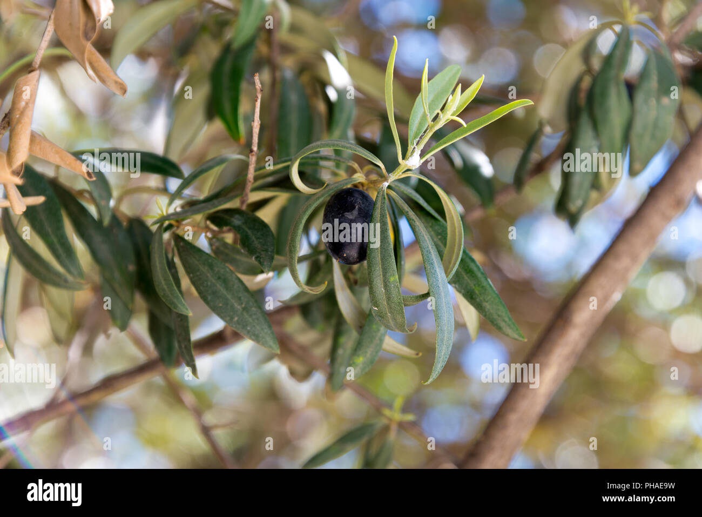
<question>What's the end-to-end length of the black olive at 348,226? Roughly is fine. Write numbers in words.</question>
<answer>One inch</answer>
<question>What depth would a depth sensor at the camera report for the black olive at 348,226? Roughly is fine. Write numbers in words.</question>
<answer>Ten inches</answer>
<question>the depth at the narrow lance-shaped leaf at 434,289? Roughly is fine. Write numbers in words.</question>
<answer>Nine inches</answer>
